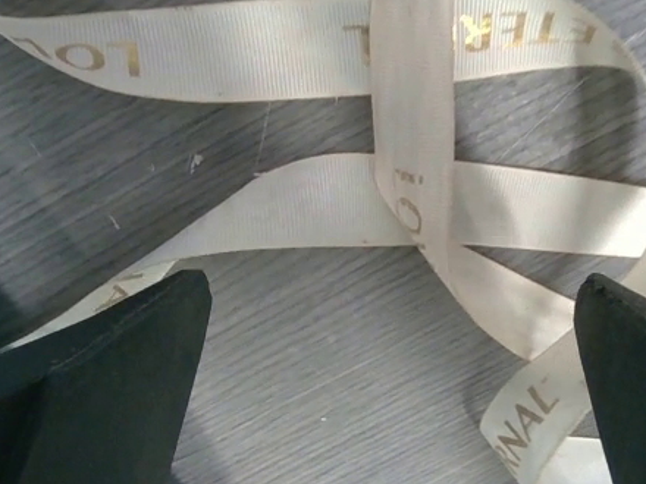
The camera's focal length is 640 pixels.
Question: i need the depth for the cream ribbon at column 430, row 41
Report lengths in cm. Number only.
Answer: 13.9

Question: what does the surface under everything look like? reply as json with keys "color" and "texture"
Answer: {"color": "grey", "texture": "streaky lines"}

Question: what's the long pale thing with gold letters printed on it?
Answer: it's a cream ribbon.

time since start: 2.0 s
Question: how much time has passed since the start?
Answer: 2.0 s

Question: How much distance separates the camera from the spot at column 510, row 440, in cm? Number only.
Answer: 17.6

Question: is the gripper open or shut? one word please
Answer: open

